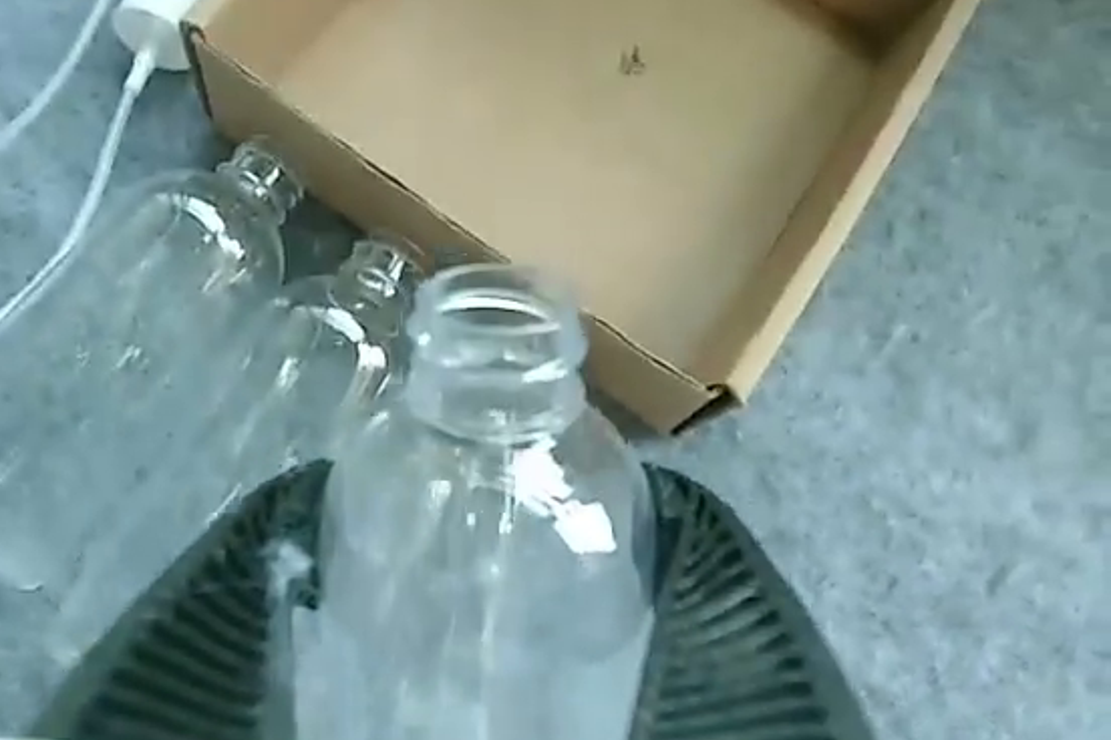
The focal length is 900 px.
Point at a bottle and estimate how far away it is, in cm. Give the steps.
Location: (488, 539)
Opposite edges: (323, 533), (653, 533)
Apparent size = 653 − 323 = 330 px
Real size ≈ 3.8 cm
Distance from the camera = focal length × real size ÷ apparent size = 900 × 3.8 ÷ 330 = 10.4 cm
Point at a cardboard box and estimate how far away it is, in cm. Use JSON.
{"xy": [661, 119], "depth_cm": 25.9}
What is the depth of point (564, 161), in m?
0.250
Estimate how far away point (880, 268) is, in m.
0.253
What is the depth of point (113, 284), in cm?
22.3
